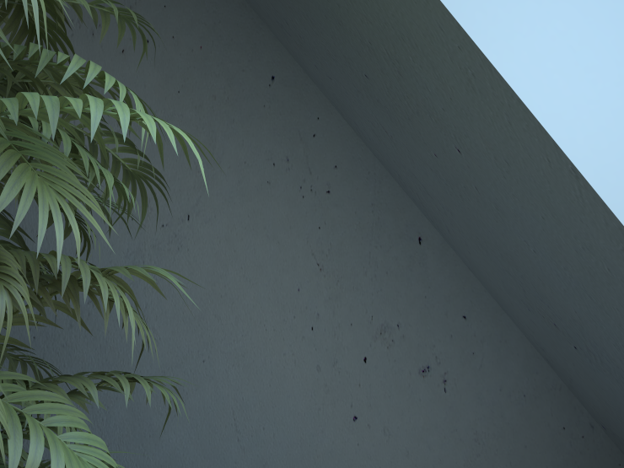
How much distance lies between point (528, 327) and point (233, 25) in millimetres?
1169

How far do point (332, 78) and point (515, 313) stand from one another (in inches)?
31.7

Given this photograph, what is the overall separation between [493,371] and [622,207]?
3.98 feet

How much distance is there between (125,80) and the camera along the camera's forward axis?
2.07 m

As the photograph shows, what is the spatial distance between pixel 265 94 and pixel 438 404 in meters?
1.01

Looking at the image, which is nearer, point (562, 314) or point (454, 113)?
point (454, 113)

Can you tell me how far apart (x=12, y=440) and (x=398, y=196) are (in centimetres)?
143

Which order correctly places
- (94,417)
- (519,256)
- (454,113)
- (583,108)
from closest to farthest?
1. (583,108)
2. (454,113)
3. (519,256)
4. (94,417)

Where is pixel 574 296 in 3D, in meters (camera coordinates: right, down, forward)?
(0.52, 0.12, 1.45)

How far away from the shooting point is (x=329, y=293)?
2110 mm

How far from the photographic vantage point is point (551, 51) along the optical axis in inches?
39.6

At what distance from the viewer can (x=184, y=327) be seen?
82.1 inches

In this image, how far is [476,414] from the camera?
214 cm

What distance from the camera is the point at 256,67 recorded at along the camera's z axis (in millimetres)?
2095

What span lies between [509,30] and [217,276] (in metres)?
1.27

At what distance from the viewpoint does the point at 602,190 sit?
1.01 m

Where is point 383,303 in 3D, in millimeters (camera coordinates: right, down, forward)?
(203, 196, 2122)

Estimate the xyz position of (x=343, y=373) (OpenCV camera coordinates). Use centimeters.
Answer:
(9, 39, 211)

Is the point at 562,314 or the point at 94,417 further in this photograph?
the point at 94,417

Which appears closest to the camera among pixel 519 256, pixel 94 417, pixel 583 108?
pixel 583 108

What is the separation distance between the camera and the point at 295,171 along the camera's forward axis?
210cm

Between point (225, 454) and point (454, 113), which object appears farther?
point (225, 454)

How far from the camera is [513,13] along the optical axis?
3.29 feet
